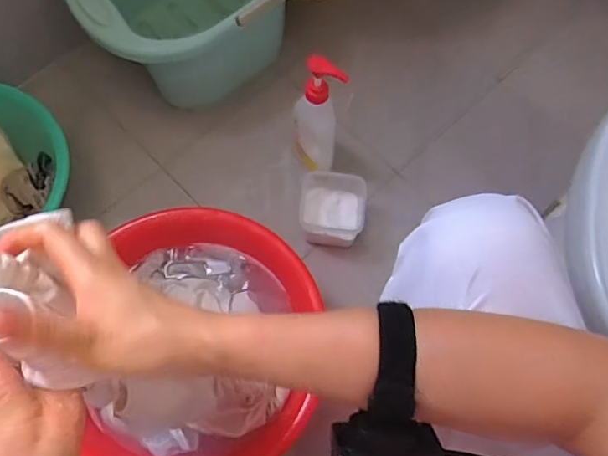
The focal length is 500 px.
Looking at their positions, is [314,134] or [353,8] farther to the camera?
[353,8]

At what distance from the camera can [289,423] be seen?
69.6cm

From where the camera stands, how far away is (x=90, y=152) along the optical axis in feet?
3.057

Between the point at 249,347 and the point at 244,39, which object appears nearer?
the point at 249,347

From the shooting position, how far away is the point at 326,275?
86.6 centimetres

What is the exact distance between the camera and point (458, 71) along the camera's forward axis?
1030 millimetres

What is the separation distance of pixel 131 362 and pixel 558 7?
1.151 m

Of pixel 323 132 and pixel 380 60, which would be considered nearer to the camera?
pixel 323 132

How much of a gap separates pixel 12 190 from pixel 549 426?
825 mm

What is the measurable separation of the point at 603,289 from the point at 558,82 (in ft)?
1.977

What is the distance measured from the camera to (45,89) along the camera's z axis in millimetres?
959

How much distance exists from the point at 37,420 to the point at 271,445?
45.9cm

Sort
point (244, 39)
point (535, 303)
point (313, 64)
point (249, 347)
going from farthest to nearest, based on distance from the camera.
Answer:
1. point (244, 39)
2. point (313, 64)
3. point (535, 303)
4. point (249, 347)

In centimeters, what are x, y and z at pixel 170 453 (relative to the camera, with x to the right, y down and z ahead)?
(-17.7, 30.0, 66.6)

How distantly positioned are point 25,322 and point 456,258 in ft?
0.899

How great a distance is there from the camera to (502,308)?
351mm

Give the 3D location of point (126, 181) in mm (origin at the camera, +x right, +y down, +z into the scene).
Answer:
(-317, -83, 902)

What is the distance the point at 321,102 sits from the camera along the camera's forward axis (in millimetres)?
746

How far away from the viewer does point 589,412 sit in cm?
26.4

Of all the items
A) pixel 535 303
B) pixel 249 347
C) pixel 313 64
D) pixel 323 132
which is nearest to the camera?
pixel 249 347

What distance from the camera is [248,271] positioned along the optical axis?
0.786 m

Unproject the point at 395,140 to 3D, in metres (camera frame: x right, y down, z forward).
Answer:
(0.170, -0.162, 0.934)

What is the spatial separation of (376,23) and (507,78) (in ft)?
0.947
